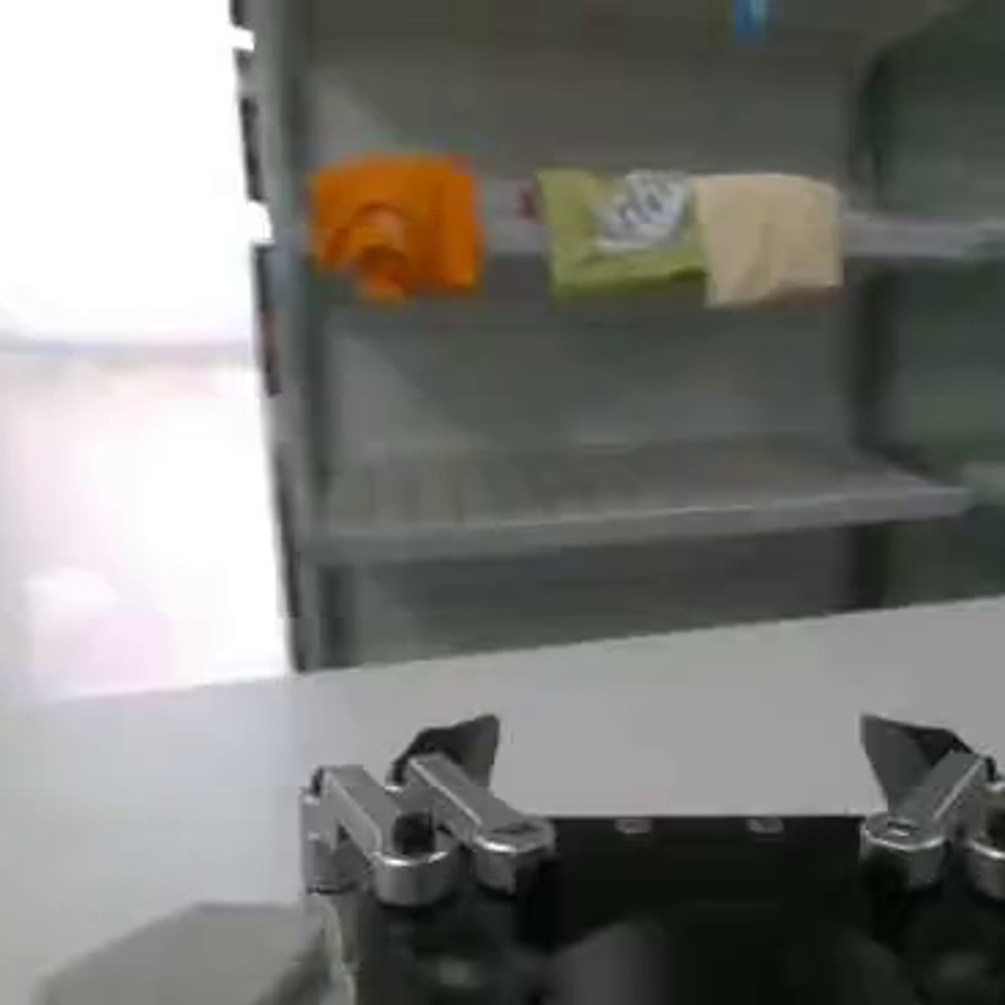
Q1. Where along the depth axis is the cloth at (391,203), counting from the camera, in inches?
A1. 39.0 in

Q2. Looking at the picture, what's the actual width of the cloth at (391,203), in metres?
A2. 0.182 m

